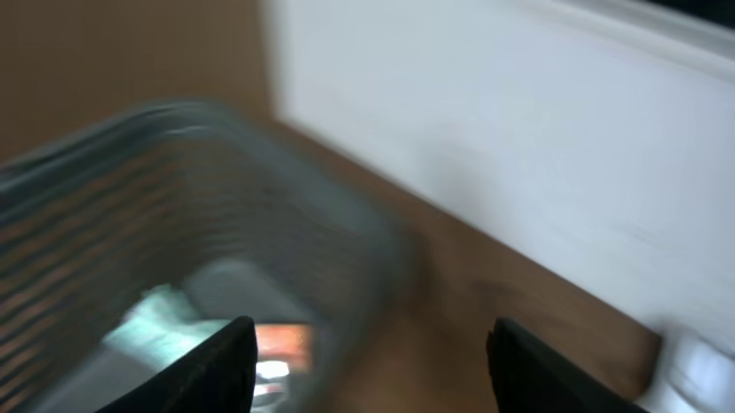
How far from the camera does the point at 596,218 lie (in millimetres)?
507

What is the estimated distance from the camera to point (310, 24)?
0.617 metres

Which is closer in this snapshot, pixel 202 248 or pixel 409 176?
pixel 202 248

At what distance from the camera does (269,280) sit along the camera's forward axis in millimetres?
517

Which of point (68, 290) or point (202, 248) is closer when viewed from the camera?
point (68, 290)

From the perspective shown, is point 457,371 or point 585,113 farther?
point 457,371

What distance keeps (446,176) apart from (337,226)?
1.090 feet

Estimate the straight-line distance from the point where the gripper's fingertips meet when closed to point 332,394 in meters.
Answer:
0.429

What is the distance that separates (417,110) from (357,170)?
18.8 centimetres

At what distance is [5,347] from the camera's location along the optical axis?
34.7 cm

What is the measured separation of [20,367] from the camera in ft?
1.212

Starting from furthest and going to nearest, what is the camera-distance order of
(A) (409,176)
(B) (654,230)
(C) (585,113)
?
(A) (409,176)
(B) (654,230)
(C) (585,113)

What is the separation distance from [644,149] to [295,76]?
573 millimetres

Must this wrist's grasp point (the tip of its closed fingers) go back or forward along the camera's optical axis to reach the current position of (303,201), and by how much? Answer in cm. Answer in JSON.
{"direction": "forward", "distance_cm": 25.8}

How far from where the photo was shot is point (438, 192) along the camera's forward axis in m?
0.662

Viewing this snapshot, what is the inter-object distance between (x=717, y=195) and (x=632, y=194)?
77 mm

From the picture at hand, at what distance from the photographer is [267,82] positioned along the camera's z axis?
2.662 ft

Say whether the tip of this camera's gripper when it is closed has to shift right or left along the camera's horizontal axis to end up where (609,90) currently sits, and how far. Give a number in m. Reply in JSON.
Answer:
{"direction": "right", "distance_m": 0.265}

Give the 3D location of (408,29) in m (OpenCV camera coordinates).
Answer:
(0.052, -0.246, 0.513)

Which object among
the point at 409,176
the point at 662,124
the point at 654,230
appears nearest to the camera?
the point at 662,124

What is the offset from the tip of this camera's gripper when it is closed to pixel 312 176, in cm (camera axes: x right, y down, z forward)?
(-5.1, -6.2, 24.4)

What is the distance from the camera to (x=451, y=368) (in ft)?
1.651

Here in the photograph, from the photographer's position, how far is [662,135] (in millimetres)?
403

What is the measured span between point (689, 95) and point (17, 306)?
672 millimetres

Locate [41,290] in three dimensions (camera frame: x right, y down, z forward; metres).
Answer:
(-0.308, 0.079, 0.345)

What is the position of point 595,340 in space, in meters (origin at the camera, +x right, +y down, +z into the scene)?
(0.332, 0.197, 0.545)

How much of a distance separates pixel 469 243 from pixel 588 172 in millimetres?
224
